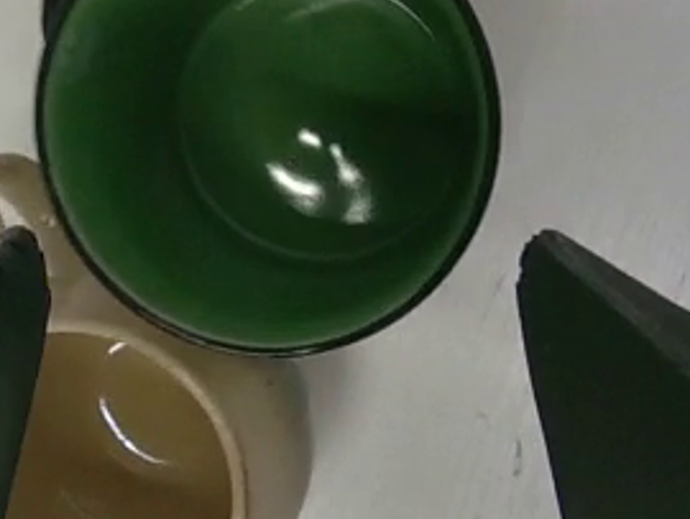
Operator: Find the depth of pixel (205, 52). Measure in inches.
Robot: That's 11.8 in.
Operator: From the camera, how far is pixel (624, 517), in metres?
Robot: I'd say 0.107 m.
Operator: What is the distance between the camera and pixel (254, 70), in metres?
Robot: The camera is 0.306 m from pixel (254, 70).
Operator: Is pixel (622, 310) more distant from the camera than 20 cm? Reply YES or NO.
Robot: NO
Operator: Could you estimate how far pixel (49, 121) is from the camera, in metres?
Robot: Approximately 0.217 m.
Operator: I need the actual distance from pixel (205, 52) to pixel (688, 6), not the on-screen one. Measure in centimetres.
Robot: That's roughly 14.8 cm.
